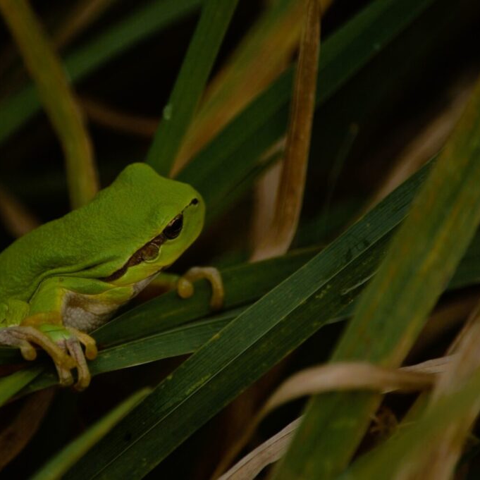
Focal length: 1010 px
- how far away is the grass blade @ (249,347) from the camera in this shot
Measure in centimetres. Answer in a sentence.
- It's roughly 9.9 cm from the lens.
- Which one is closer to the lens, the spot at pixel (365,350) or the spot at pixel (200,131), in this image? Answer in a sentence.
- It's the spot at pixel (365,350).
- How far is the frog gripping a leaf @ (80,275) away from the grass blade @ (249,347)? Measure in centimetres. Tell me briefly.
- Best guess: 2.9 cm.
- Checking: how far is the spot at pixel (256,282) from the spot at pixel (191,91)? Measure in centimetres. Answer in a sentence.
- That's roughly 2.3 cm.
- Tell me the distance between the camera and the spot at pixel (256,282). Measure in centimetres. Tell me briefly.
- Maybe 11.2 cm.
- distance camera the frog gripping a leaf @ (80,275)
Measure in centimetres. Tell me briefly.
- 12.1 cm, roughly.
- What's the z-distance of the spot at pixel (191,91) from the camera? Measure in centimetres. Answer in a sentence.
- It's about 11.5 cm away.
